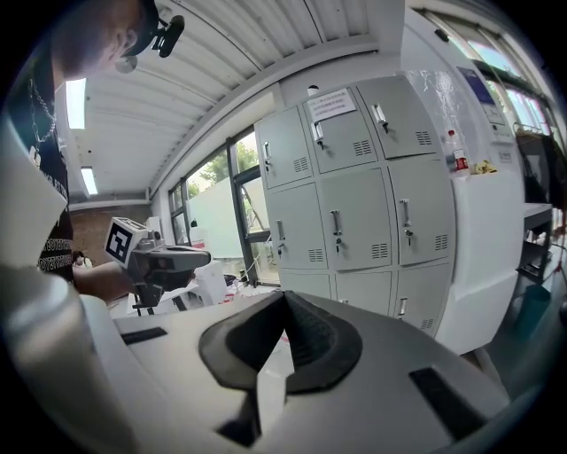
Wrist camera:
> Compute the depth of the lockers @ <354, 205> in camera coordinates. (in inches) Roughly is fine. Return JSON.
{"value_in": 21}
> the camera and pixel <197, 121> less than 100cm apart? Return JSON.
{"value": false}
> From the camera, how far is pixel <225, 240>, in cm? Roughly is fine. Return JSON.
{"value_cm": 218}
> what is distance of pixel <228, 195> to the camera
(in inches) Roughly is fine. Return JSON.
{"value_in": 79}
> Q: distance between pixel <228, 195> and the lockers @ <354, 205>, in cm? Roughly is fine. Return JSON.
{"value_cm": 195}
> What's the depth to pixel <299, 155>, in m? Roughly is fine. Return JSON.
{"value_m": 0.62}
